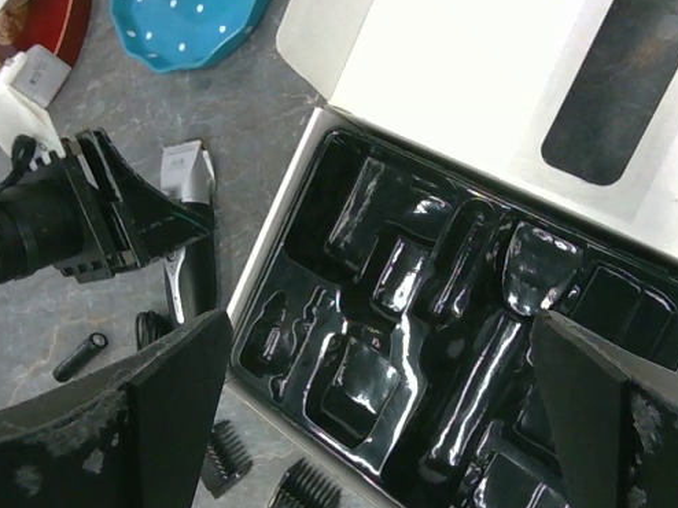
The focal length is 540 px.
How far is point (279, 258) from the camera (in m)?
0.37
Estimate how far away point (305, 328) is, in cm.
36.1
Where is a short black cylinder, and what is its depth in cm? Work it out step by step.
Position in the image: (81, 356)
Edge pixels: (57, 379), (104, 335)
Apparent size = √((104 - 57)² + (379 - 335)²) = 64 px
Actual size ≈ 6.5 cm
Distance from the camera = focal length · actual size / apparent size = 540 · 6.5 / 64 = 54.8 cm
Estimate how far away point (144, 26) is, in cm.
51.0
